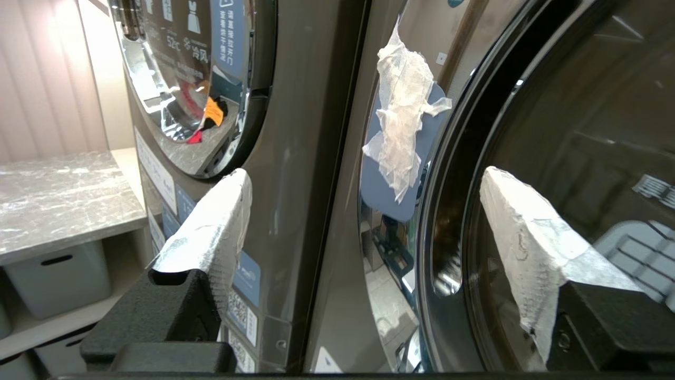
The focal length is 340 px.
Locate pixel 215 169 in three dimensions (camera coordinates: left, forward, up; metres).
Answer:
(0.177, 0.498, 0.032)

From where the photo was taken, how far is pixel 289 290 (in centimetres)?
51.1

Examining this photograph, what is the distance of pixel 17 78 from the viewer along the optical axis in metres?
1.193

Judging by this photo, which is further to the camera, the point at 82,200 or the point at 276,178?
the point at 82,200

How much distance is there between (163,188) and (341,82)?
1.785ft

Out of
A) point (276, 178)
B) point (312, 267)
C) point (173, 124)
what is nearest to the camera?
point (276, 178)

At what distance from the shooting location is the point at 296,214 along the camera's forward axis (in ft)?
1.441

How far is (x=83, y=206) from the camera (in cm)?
117.4

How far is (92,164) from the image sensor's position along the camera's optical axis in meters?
1.369

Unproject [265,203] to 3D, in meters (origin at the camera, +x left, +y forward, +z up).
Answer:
(0.093, 0.441, -0.015)

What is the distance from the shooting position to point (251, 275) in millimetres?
540

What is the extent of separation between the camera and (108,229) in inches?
43.78

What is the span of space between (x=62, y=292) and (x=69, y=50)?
2.825 ft

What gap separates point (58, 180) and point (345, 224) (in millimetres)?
1406

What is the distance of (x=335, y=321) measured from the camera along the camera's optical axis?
0.387 metres

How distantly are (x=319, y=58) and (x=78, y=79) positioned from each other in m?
1.389

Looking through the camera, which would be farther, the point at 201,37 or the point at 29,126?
the point at 29,126

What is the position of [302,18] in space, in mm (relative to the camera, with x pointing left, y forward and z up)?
(35, 330, 165)

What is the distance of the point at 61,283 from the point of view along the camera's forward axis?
118.3cm

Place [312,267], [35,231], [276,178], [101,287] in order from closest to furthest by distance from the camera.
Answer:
[276,178]
[312,267]
[35,231]
[101,287]

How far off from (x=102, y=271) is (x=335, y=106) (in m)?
1.264

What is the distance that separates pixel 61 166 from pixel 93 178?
0.555 ft
